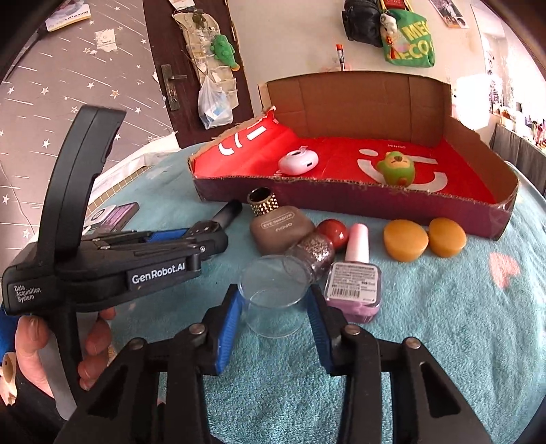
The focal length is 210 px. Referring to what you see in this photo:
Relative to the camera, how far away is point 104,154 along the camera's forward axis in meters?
0.071

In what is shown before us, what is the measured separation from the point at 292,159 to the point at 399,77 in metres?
0.268

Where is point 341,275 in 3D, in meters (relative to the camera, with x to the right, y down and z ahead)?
(0.042, 0.023, 0.122)

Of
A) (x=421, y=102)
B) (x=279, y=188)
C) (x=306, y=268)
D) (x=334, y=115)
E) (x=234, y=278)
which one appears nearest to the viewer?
(x=306, y=268)

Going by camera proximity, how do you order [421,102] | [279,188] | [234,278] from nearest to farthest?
[234,278] → [279,188] → [421,102]

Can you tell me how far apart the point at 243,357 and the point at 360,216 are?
0.520 feet

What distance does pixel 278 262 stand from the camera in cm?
12.4

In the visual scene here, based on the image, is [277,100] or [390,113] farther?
[277,100]

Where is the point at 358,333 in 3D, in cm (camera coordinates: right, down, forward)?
(3.3, 3.8, 7.1)

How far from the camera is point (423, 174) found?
0.228 meters

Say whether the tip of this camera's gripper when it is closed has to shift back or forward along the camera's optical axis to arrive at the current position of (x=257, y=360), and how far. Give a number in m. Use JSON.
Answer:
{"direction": "back", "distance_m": 0.021}

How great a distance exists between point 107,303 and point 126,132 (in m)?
0.802

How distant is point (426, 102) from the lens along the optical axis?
239 mm

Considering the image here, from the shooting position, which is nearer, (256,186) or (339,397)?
(339,397)

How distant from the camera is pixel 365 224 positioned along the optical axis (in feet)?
0.587

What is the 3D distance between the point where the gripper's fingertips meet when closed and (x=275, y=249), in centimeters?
3.9

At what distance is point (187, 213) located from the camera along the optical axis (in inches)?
10.10

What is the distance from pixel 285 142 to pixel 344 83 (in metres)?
0.168

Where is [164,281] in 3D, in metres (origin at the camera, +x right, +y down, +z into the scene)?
(-0.056, 0.023, 0.096)

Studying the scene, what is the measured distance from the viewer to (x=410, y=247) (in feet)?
0.424

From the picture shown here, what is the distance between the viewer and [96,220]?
30.7 cm

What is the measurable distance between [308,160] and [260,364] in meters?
0.232

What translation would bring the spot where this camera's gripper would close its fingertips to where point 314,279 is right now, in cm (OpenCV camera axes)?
(2.5, -1.0, 0.0)

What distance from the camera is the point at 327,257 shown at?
13.8 cm

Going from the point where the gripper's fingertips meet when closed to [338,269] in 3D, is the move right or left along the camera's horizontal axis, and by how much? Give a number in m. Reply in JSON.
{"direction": "right", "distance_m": 0.040}

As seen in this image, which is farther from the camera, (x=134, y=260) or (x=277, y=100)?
(x=277, y=100)

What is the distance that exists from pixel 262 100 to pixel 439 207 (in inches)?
14.46
